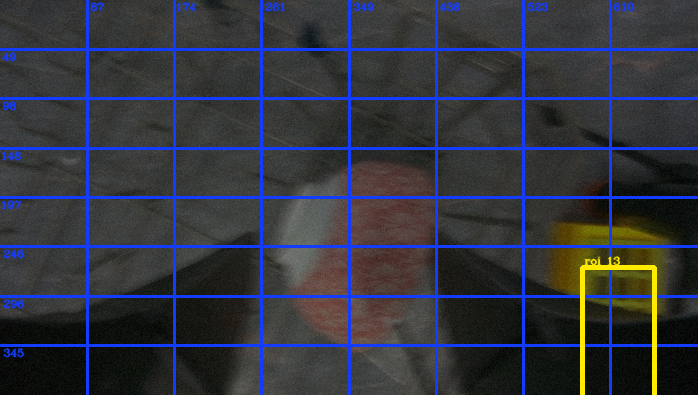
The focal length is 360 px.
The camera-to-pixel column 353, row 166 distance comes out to 8 inches.
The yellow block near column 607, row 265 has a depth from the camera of 10 inches.
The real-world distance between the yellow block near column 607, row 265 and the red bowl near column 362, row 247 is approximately 8 inches.
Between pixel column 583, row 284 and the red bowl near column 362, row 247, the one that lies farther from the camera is pixel column 583, row 284.
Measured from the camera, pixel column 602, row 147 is 12 inches away.
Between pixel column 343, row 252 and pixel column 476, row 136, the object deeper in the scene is pixel column 476, row 136.
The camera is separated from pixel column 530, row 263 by 6 inches.
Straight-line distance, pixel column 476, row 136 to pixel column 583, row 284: 5 inches.
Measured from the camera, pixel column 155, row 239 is 12 inches away.
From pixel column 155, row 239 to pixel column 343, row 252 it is 8 inches.
